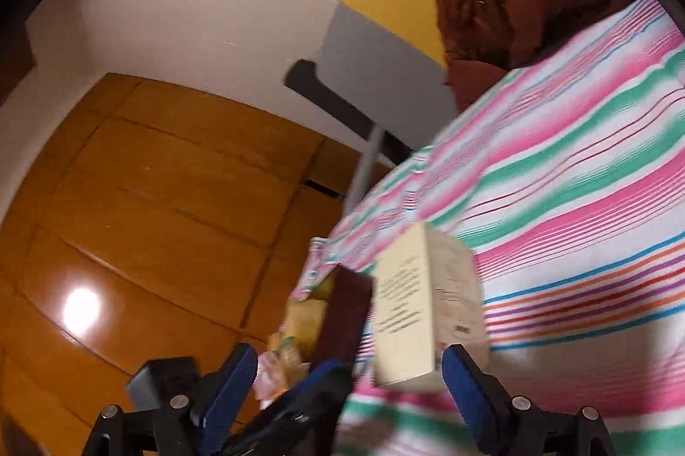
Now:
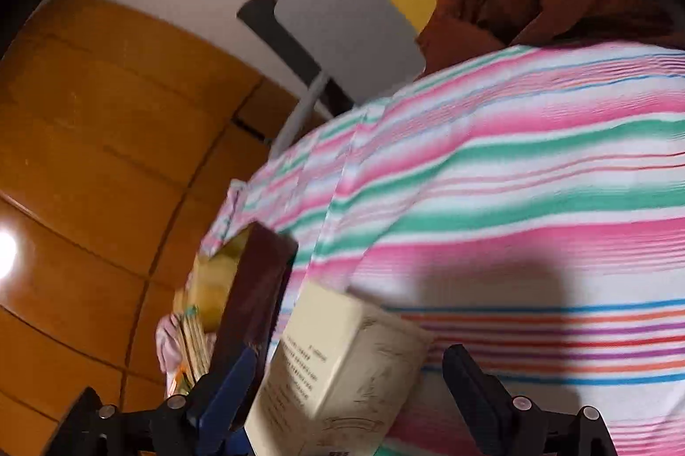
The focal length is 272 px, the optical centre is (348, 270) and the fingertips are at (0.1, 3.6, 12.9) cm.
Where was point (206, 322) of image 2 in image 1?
[302, 350]
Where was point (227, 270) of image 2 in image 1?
[318, 309]
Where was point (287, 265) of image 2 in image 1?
[368, 299]
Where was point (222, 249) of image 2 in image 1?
[312, 294]
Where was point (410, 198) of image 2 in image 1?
[455, 224]
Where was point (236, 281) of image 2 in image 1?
[326, 318]
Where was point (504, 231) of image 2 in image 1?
[519, 233]
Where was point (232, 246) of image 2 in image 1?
[320, 289]
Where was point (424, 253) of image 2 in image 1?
[468, 266]
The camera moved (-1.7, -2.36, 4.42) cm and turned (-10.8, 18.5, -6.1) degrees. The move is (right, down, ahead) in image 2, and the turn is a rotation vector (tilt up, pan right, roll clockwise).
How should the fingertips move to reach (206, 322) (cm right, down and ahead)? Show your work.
Match in image 1: (302, 350)
Lens distortion: too large to triangulate
Estimated depth ≈ 25.4 cm
Right of the camera ≈ -15.0 cm
Down from the camera ≈ 5.5 cm
Offset = (right, down, depth) - fingertips = (-15.0, 5.5, 25.4) - (0.1, 3.6, 12.9) = (-15.1, 1.9, 12.5) cm
Between the fingers? no
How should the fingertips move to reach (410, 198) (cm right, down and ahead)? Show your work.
Match in image 1: (455, 224)
Lens distortion: too large to triangulate
Estimated depth ≈ 16.7 cm
Right of the camera ≈ 4.0 cm
Down from the camera ≈ -4.6 cm
Offset = (right, down, depth) - fingertips = (4.0, -4.6, 16.7) - (0.1, 3.6, 12.9) = (3.9, -8.2, 3.8) cm
Between the fingers? no
